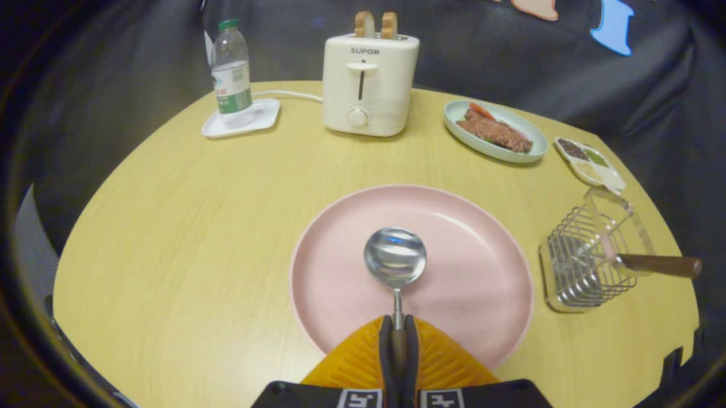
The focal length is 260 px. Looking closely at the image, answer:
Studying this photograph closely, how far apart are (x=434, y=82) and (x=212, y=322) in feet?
2.542

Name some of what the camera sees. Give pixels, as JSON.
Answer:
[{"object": "spoon", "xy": [395, 258]}]

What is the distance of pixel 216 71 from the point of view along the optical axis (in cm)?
30.5

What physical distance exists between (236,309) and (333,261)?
0.337ft

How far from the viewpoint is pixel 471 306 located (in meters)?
0.189

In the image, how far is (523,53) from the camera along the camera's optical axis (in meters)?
0.504

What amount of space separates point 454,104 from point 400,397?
1.720 ft

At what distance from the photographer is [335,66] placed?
0.973 feet

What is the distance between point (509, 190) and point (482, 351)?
0.253m

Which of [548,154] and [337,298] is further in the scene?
[548,154]

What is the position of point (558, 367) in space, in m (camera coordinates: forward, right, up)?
(0.140, 0.172, -0.173)

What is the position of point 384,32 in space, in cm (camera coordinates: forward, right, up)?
(31.4, 1.9, 30.2)

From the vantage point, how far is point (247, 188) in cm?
29.5

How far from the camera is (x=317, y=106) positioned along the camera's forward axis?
462 mm

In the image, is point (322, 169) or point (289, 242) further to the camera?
point (322, 169)

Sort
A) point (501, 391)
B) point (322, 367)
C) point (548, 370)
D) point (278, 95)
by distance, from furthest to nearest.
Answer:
point (278, 95)
point (548, 370)
point (322, 367)
point (501, 391)

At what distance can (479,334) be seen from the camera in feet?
0.550

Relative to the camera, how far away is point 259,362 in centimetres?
15.6
